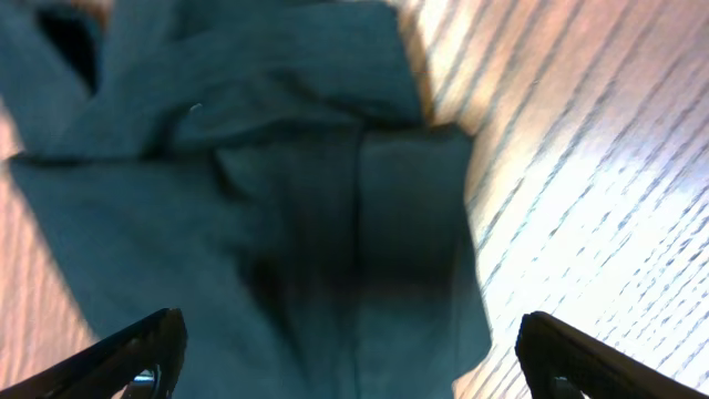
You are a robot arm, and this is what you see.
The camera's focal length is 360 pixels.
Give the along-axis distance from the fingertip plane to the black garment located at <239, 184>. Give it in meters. Close to 0.060 m.
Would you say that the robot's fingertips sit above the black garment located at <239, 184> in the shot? No.
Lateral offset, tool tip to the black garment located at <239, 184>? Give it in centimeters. Something like 4.5 cm to the left.
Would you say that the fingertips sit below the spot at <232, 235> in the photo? Yes.
